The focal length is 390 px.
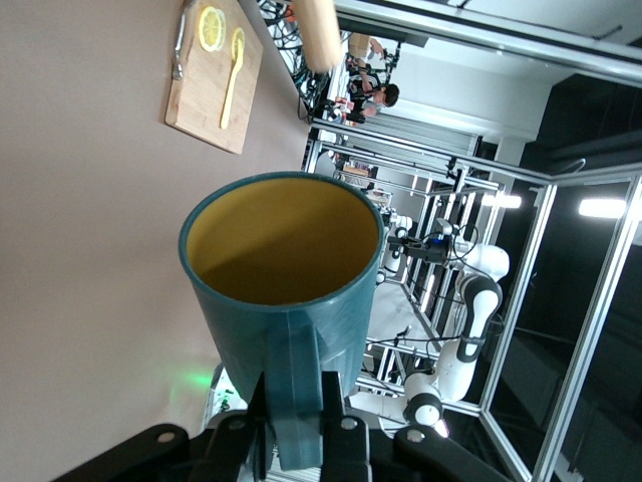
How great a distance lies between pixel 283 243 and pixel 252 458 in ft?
0.366

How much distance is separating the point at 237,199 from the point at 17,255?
0.303 metres

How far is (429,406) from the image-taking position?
117.9 cm

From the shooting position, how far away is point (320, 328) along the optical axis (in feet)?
0.446

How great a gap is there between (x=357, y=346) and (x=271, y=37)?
93.7 cm

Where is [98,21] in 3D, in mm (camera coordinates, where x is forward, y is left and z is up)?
(383, 224, 222)

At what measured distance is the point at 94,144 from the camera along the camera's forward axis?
0.420m

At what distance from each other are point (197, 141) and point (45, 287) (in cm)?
35.8

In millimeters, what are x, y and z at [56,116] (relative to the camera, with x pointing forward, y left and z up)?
(361, 251, 120)

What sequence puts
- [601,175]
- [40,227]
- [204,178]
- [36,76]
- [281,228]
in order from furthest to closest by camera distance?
[601,175]
[204,178]
[40,227]
[36,76]
[281,228]

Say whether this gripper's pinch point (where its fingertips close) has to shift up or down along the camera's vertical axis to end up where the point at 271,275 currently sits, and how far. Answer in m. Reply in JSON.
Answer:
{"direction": "up", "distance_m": 0.046}

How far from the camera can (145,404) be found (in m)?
0.726

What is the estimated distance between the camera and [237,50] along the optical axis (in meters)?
0.687

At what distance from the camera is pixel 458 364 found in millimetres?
1133

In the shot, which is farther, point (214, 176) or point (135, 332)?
point (214, 176)

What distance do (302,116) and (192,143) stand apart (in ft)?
3.139

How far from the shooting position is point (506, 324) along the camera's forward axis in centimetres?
183.0

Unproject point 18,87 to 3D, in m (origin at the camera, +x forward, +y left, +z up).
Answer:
(0.316, 0.251, 0.129)

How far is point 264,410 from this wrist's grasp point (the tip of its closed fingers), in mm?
37

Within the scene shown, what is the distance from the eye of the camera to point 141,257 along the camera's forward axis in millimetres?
584

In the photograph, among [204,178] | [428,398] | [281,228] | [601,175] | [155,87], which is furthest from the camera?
[601,175]

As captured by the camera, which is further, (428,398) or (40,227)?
(428,398)

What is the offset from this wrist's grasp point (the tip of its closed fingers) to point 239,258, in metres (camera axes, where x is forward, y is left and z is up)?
(0.031, 0.032, 0.056)

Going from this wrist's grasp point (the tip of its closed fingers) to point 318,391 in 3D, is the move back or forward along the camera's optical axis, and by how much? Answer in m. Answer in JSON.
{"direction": "back", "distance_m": 0.041}

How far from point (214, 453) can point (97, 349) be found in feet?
1.701

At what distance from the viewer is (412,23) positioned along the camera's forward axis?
603 mm

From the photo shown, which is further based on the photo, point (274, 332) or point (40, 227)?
point (40, 227)
